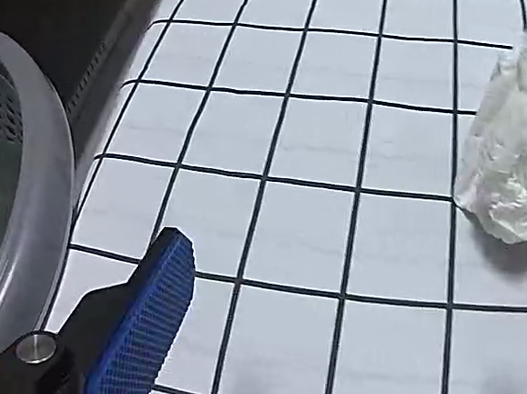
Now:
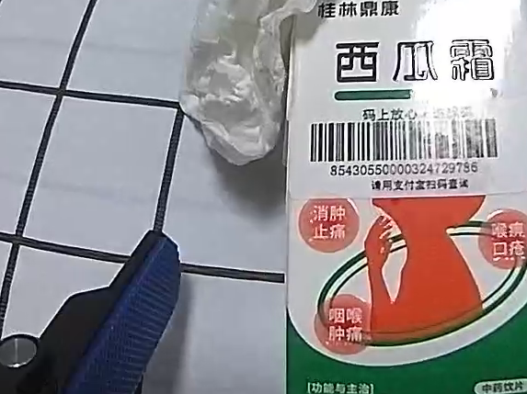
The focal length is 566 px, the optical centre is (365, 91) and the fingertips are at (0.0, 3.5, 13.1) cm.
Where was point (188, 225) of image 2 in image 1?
[462, 279]
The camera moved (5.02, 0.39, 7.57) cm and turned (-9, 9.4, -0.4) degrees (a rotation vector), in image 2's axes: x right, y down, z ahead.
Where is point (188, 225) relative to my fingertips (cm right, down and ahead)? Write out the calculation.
Match in image 1: (462, 279)
Lens distortion: too large to triangulate
Estimated depth ≈ 13.6 cm
Right of the camera ≈ -4.5 cm
Down from the camera ≈ 3.4 cm
Offset = (right, down, depth) - fingertips = (-4.5, 3.4, 13.6) - (0.0, 3.5, 13.1) = (-4.5, -0.1, 0.5) cm
Between the fingers? maybe
